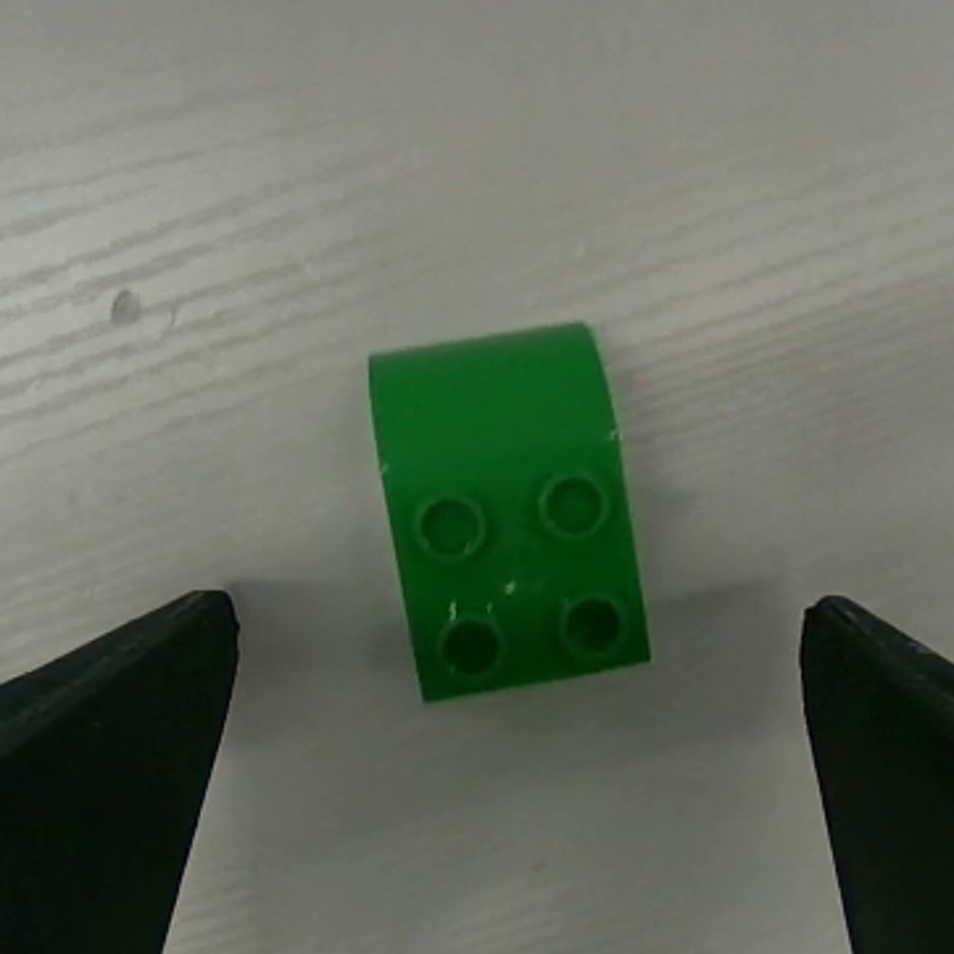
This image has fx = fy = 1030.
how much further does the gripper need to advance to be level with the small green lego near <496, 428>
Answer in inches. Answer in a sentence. In the gripper's forward direction, the gap from the tips to the small green lego near <496, 428> measures 0.4 in.
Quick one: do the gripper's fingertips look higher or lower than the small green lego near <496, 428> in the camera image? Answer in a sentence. In the camera image, the gripper's fingertips appear lower than the small green lego near <496, 428>.
